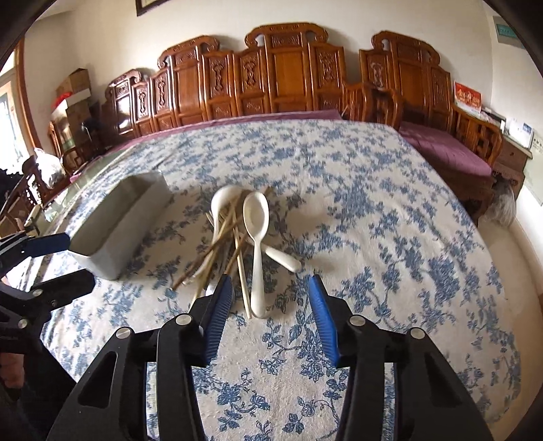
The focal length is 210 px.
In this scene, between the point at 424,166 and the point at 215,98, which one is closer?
the point at 424,166

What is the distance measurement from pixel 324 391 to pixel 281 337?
0.066m

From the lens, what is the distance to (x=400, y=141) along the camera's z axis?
0.481m

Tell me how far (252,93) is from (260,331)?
1355mm

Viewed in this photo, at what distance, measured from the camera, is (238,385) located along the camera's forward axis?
142 millimetres

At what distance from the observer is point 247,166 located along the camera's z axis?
1.363 ft

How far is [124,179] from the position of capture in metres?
0.346

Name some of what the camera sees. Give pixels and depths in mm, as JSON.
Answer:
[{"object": "table", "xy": [390, 220], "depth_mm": 263}]

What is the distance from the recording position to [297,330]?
17.6cm

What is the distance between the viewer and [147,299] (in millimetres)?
210

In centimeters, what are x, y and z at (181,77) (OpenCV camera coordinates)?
(-63.7, -109.0, 110.6)

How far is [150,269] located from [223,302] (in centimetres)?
20.2

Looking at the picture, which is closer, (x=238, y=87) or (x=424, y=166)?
(x=424, y=166)

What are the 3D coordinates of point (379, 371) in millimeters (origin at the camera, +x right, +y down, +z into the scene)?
(35, 46, 49)

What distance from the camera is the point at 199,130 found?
2.259ft

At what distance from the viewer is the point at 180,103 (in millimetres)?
1217

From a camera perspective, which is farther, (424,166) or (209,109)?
(209,109)

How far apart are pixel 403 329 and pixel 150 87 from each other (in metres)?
1.903
